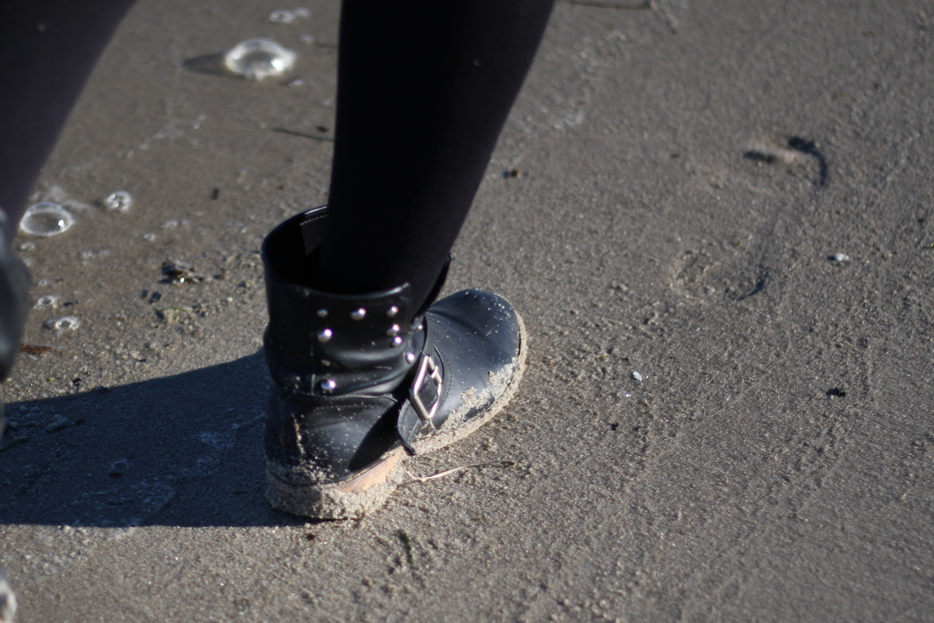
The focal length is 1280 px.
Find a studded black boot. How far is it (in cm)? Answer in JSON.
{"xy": [370, 379], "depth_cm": 98.4}
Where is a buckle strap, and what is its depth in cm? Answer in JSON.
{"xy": [420, 402], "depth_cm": 102.5}
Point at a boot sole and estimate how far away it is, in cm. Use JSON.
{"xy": [382, 469], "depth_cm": 103.3}
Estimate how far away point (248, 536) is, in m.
1.012
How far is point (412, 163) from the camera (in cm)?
88.1
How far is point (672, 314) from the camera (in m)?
1.218
